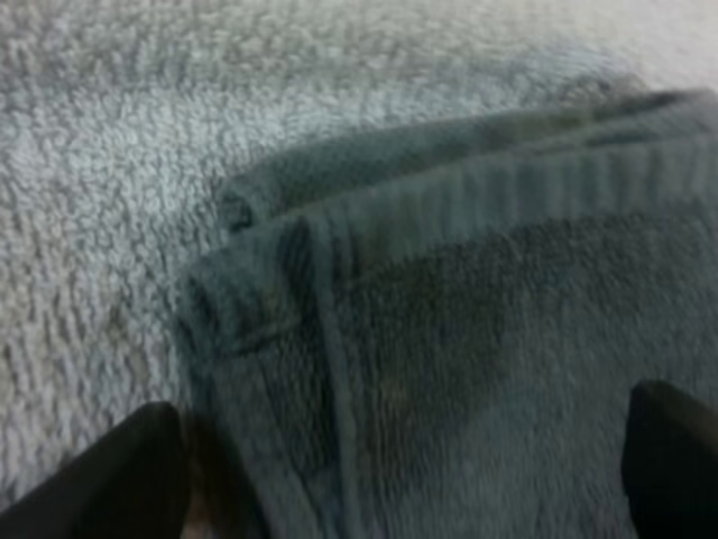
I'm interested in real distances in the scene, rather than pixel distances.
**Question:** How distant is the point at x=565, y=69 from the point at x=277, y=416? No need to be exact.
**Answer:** 5 in

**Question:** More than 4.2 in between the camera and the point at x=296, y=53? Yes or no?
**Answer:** yes

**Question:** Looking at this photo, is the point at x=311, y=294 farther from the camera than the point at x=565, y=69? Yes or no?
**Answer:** no

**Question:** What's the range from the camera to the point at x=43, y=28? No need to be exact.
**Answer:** 4 in

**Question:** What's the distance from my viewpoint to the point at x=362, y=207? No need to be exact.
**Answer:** 5 in

